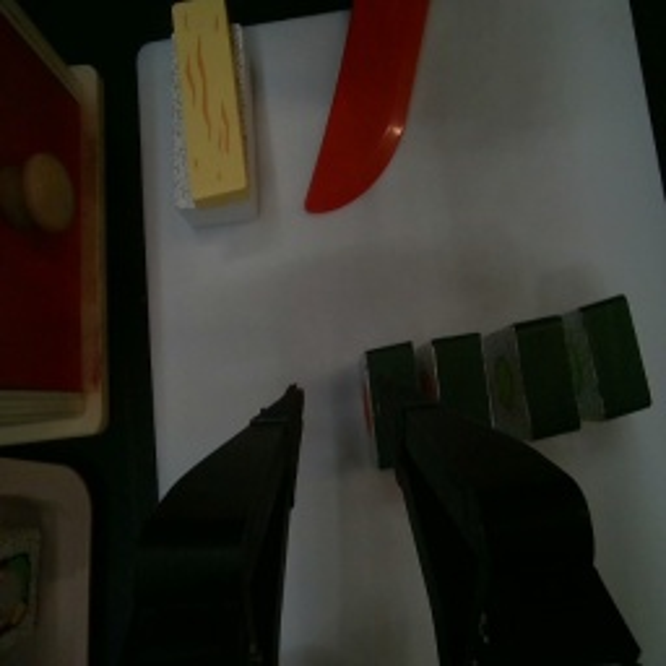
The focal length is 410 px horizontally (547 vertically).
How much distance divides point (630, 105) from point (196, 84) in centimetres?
22.1

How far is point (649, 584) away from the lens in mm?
194

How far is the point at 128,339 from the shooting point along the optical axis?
20.9 cm

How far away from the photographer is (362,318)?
206 millimetres

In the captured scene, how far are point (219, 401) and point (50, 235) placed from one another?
95 millimetres

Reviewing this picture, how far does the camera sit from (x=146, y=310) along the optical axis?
21.0 cm

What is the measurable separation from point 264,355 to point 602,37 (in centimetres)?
21.9

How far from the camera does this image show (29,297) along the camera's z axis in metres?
0.169

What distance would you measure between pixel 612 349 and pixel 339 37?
177mm

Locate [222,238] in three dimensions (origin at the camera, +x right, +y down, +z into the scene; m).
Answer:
(-0.058, -0.038, 0.211)

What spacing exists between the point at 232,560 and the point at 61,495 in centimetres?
17.3

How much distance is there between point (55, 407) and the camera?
7.18 inches

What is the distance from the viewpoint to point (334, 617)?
19.5 cm

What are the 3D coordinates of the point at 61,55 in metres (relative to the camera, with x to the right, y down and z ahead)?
(-0.152, -0.118, 0.225)

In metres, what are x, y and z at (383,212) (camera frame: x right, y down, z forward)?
(0.025, -0.048, 0.210)

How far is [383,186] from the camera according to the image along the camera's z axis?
211 mm

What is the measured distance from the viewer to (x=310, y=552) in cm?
19.7

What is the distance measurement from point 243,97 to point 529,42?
153 mm
